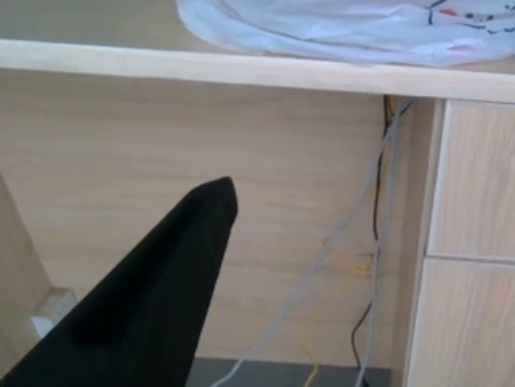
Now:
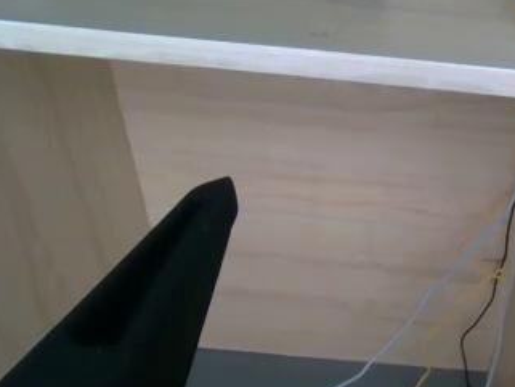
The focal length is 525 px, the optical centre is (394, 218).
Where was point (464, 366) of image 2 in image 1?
[357, 363]
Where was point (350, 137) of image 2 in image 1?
[203, 133]
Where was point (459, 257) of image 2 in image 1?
[335, 254]
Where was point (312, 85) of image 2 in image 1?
[155, 82]
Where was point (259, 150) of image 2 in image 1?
[117, 148]
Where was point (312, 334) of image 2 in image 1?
[211, 334]
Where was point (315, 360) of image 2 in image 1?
[215, 360]
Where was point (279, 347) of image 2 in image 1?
hidden
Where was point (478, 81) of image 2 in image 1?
[71, 60]
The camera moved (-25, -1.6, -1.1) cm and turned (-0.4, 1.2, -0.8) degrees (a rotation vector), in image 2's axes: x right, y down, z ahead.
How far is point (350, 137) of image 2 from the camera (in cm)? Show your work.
In image 1: (203, 133)
Lens distortion: small
Corrected for the turn = (203, 133) rotated by (0.4, -1.2, 0.8) degrees = (191, 126)
Parallax in x = 191 - 350 = -159 px
Pixels from centre = 191 - 394 = -203 px
Depth = (focal length * move right - pixels from centre * move ahead) / parallax = (525 * (-25) - (-203) * (-1.1)) / (-159) = (-13125 - 223.3) / (-159) = -13348.3 / (-159) = 84.0 cm
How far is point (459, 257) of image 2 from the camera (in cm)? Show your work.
In image 1: (335, 254)
Lens distortion: small
Corrected for the turn = (335, 254) rotated by (0.4, -1.2, 0.8) degrees = (323, 250)
Parallax in x = 323 - 459 = -136 px
Pixels from centre = 323 - 394 = -71 px
Depth = (focal length * move right - pixels from centre * move ahead) / parallax = (525 * (-25) - (-71) * (-1.1)) / (-136) = (-13125 - 78.1) / (-136) = -13203.1 / (-136) = 97.1 cm
